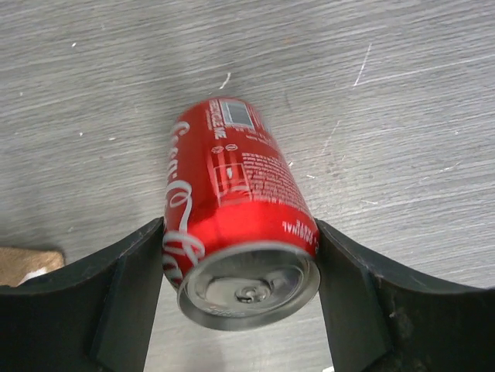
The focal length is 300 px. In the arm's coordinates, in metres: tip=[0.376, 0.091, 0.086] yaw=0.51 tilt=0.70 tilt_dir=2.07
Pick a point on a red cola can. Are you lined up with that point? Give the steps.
Red cola can: at (231, 217)
Spot straight below the gripper: (238, 225)
Offset right in the picture ≈ -0.002 m
Offset up in the picture ≈ 0.014 m
Picture right, in the arm's axes = (cos(yaw), sin(yaw)) = (cos(0.51), sin(0.51)) = (0.873, 0.488)
Picture up, in the arm's axes = (-sin(yaw), cos(yaw)) = (-0.488, 0.873)
Move = offset right · picture right + offset up · picture up = -0.002 · (0.873, 0.488) + 0.014 · (-0.488, 0.873) = (-0.009, 0.011) m
Goal = tip + move = (0.376, 0.091) + (-0.009, 0.011) = (0.367, 0.102) m
Distance to move = √((-0.009)² + 0.011²) = 0.014 m
Lined up (within 0.02 m)? 0.014 < 0.02, so yes
